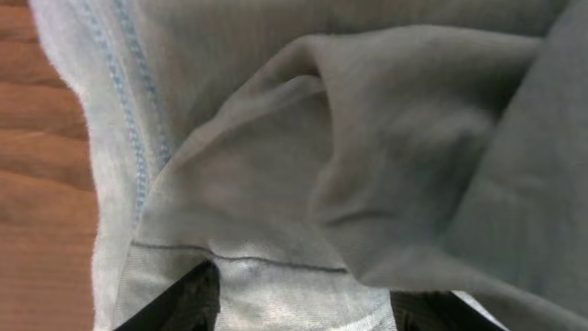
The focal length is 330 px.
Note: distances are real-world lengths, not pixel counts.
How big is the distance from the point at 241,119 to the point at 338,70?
2.6 centimetres

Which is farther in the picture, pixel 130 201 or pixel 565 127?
pixel 130 201

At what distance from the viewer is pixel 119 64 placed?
0.08 meters

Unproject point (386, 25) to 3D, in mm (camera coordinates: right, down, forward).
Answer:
(22, -33, 76)

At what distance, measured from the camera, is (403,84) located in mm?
75

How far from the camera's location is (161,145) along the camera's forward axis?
3.52 inches

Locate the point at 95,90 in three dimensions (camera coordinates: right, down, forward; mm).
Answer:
(-51, -19, 86)

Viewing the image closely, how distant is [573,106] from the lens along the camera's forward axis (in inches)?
2.72

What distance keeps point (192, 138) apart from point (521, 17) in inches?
3.29

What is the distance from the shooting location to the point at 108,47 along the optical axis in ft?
0.27

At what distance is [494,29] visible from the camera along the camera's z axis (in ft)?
0.24

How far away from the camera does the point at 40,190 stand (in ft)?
0.33

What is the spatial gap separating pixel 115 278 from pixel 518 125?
4.69 inches

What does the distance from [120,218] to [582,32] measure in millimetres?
123

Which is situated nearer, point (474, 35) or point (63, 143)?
point (474, 35)

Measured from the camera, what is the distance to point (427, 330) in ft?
0.23

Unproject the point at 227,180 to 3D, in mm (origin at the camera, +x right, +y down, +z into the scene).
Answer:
(-18, 4, 89)

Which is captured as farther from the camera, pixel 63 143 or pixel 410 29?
pixel 63 143

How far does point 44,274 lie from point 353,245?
102mm

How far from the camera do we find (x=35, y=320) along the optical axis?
117 millimetres

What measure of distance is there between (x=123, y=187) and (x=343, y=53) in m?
0.07
